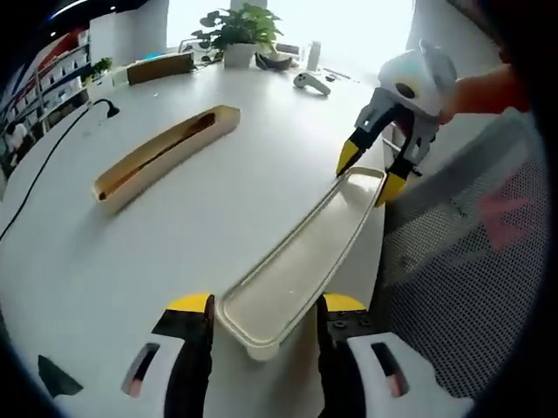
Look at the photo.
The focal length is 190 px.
what depth is point [382, 96] at -> 15.9cm.
Estimate the depth separation of point [255, 54] relative to point [130, 210]. -> 47.0cm.
Work out how far point [208, 81] is from the camera's viewpoint. -> 45.6cm.
For this image, determine the depth of point [182, 351]. -> 5.0cm.
